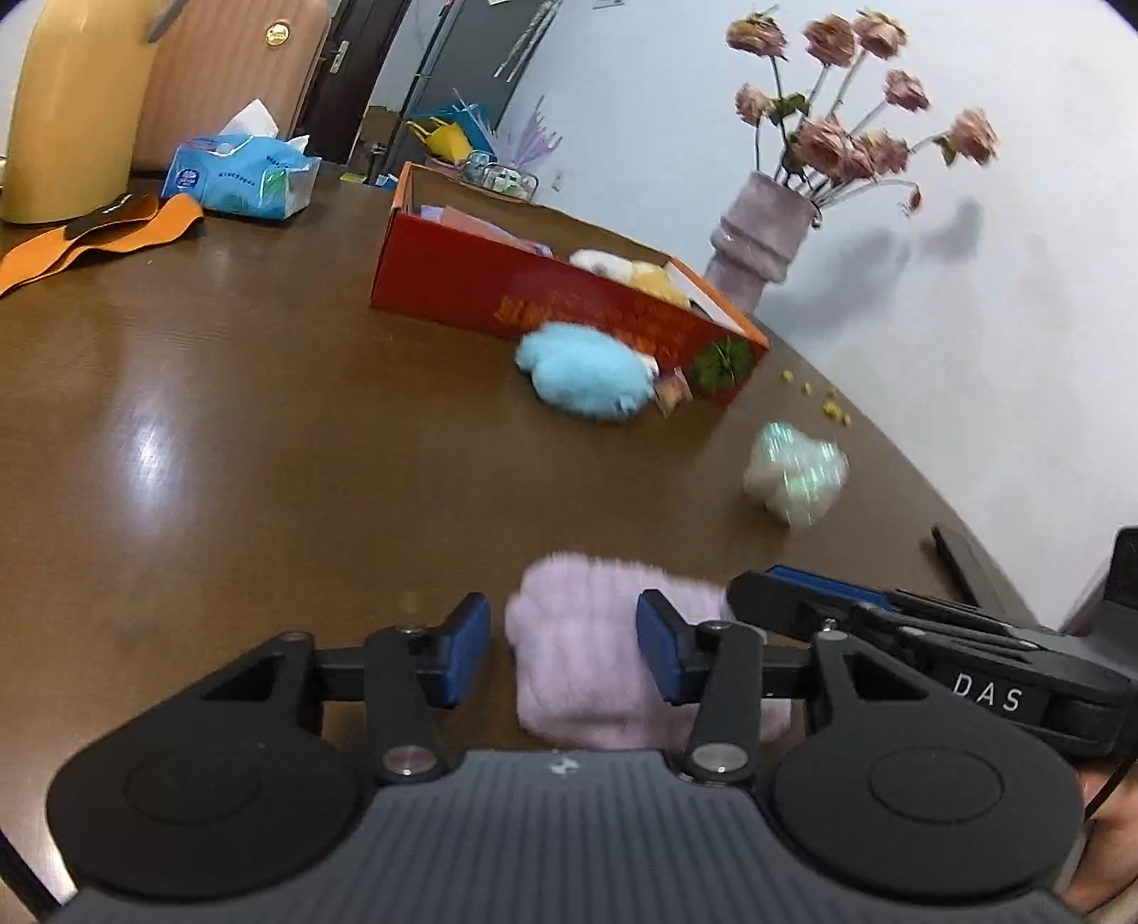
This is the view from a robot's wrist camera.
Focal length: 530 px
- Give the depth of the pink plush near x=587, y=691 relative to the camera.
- 5.5 inches.
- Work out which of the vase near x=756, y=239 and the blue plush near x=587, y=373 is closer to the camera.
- Should be the blue plush.
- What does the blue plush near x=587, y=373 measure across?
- Best guess: 3.5 inches.
